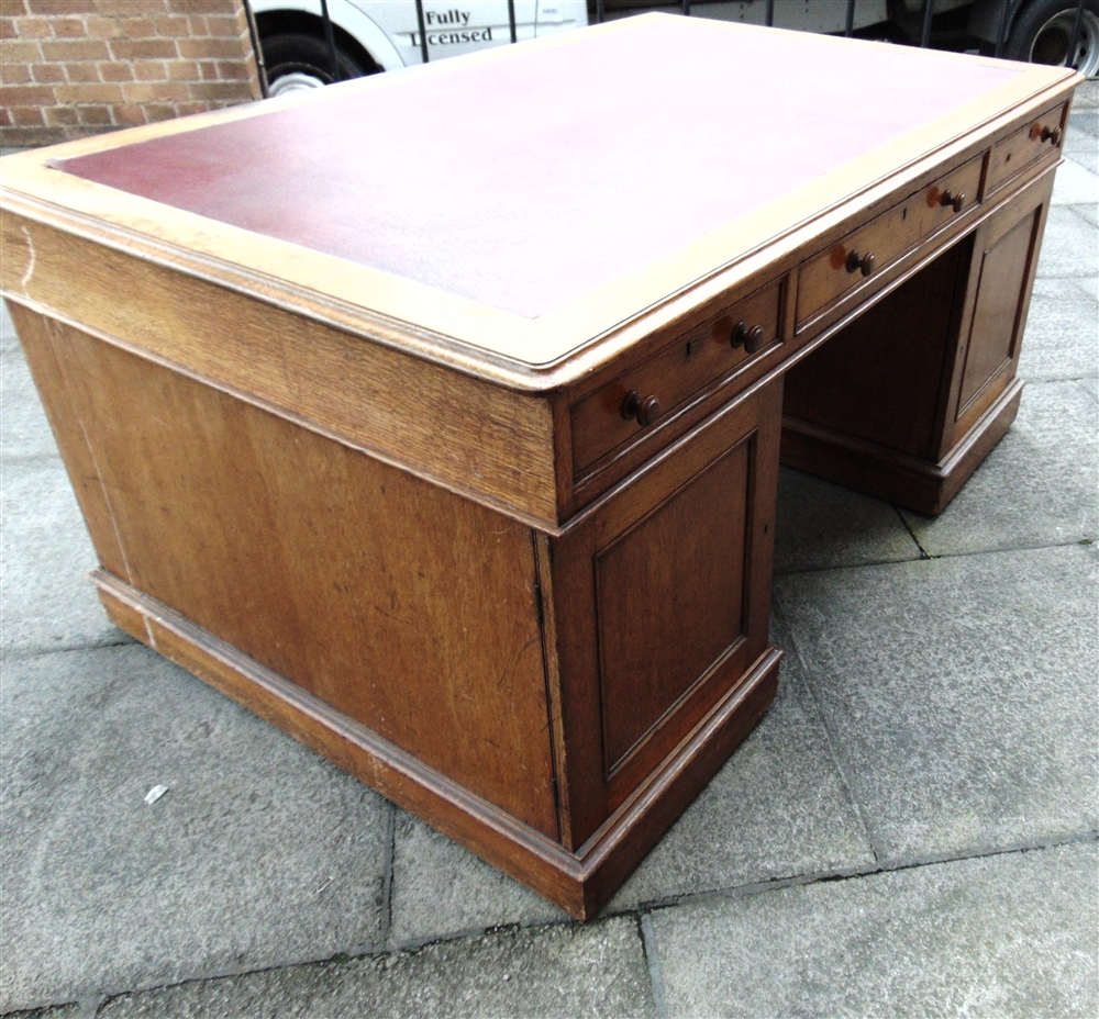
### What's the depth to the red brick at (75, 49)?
The depth is 491.4 centimetres.

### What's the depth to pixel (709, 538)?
The depth is 245.2 centimetres.

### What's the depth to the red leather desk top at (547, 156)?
The depth is 256.9 centimetres.

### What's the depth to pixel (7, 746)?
The depth is 281.1 centimetres.

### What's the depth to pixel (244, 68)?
The depth is 478.4 centimetres.

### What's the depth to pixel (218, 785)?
The depth is 272.0 centimetres.

